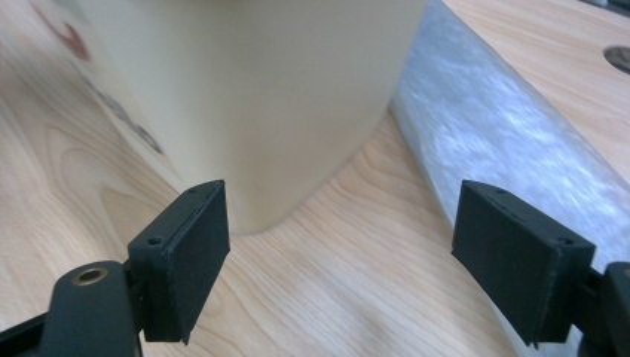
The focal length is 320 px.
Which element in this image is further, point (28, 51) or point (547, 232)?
point (28, 51)

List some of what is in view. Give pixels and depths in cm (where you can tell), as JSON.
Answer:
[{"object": "bag", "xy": [507, 149], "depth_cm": 18.4}, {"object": "bin", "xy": [254, 89]}]

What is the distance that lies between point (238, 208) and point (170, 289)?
0.297 ft

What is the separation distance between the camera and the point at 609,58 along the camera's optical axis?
28.8 centimetres

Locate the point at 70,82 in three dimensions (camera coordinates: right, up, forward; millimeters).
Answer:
(-178, 70, 234)

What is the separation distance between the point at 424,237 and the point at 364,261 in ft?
0.121

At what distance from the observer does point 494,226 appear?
8.1 cm

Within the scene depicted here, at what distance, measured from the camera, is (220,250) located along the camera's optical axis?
0.093 meters

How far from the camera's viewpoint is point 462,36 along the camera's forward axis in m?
0.253

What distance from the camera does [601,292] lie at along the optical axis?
0.062 m

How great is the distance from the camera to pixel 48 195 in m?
0.180

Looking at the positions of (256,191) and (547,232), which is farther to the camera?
(256,191)

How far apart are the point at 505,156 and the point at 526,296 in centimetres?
13.0

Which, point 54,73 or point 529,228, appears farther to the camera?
point 54,73

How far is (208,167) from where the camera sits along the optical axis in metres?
0.122

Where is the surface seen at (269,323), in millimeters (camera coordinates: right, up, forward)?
(-20, -66, 147)

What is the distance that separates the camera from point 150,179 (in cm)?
19.0

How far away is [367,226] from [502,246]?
10.2 cm
